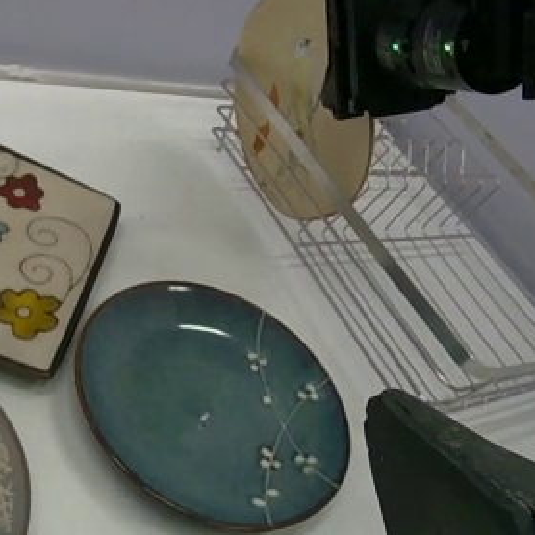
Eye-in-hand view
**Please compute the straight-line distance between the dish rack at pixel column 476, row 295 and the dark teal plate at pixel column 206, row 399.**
About 40.3 cm.

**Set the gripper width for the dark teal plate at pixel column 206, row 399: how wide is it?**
About 21.0 cm.

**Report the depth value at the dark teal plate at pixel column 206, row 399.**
About 55.0 cm.

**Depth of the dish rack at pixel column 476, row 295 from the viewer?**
About 81.0 cm.

